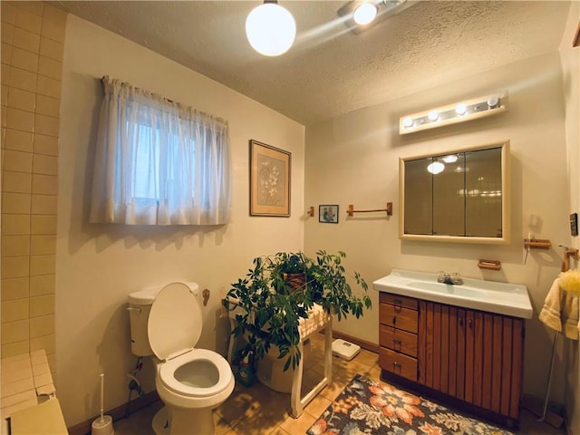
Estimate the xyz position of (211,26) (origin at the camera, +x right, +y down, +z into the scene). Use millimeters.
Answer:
(-487, -1186, 1502)

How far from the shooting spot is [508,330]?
153cm

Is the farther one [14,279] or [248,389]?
[248,389]

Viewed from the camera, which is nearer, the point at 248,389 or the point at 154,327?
the point at 154,327

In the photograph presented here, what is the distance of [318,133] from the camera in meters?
2.98

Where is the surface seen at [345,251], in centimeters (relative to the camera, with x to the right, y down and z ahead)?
(63, 38, 273)

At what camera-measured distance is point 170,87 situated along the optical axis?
1.83 m

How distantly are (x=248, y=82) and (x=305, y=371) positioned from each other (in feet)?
8.56

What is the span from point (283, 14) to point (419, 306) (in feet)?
6.69

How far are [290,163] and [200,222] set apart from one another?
1378 mm

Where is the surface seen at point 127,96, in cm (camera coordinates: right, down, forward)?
(-105, -78, 156)

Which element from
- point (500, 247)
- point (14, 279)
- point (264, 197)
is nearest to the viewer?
point (14, 279)

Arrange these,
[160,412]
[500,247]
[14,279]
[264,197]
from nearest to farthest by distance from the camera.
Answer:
[14,279] → [160,412] → [500,247] → [264,197]

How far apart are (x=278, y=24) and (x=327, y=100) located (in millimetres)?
1390

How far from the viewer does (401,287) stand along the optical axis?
190 cm

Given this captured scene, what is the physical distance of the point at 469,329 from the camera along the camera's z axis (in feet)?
5.39

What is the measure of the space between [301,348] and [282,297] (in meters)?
0.38

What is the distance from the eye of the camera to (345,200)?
2742 mm

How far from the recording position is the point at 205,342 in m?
2.02

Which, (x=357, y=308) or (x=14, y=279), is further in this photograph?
(x=357, y=308)

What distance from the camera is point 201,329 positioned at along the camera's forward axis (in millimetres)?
1825

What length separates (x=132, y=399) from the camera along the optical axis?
65.0 inches

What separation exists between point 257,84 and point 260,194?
1.01m
